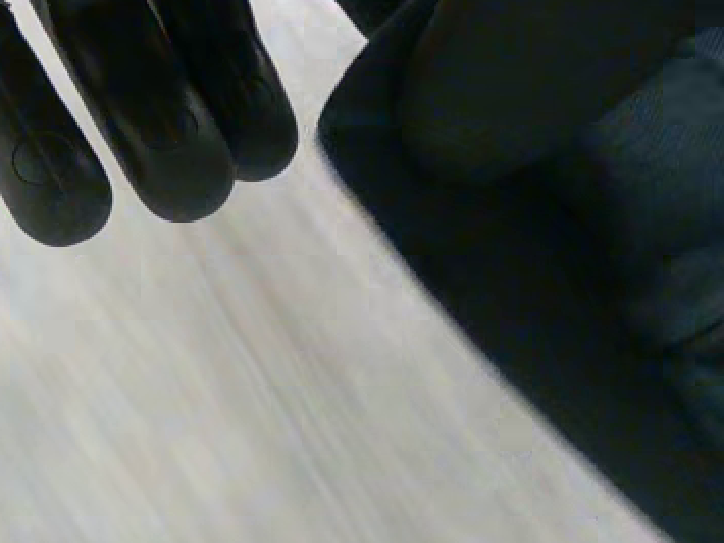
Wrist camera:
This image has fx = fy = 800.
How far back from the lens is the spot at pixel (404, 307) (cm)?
approx. 62.7 cm

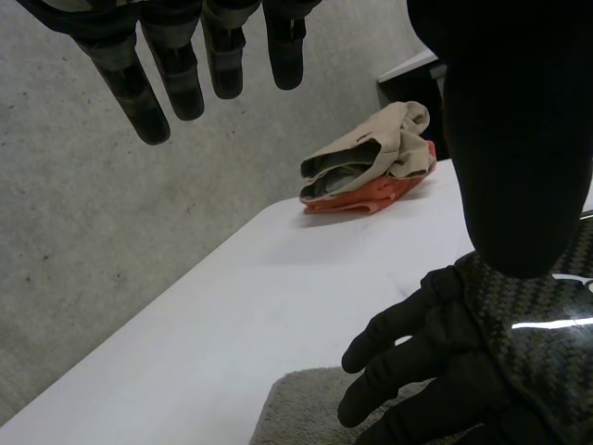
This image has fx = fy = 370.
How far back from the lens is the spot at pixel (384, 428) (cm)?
approx. 15.4 cm

